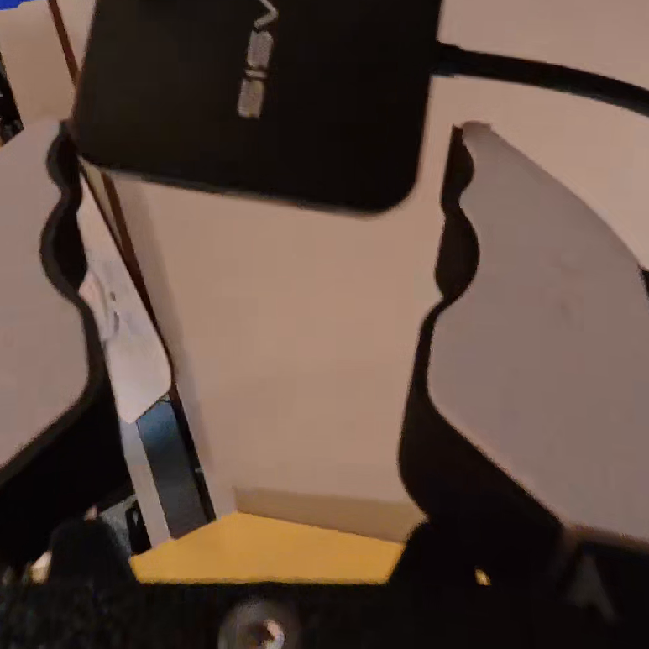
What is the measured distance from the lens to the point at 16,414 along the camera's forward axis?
7.1 cm

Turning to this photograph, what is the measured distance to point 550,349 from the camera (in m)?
0.08

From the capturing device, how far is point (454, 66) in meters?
0.11

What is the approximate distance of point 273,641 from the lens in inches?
2.29

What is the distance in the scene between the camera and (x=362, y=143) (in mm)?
108

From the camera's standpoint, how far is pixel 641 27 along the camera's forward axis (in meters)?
0.19

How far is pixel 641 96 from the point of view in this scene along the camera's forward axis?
0.392ft

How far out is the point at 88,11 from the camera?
43.8 centimetres

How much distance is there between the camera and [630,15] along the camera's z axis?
19.3cm
